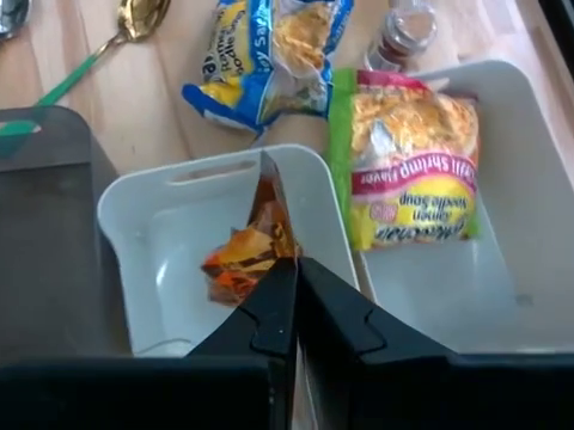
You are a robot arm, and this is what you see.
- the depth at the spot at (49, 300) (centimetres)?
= 27.9
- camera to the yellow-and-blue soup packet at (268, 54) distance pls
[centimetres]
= 25.9
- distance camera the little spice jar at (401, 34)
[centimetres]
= 28.7
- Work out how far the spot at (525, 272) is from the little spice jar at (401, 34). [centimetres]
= 20.0
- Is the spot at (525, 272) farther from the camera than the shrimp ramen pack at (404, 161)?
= yes
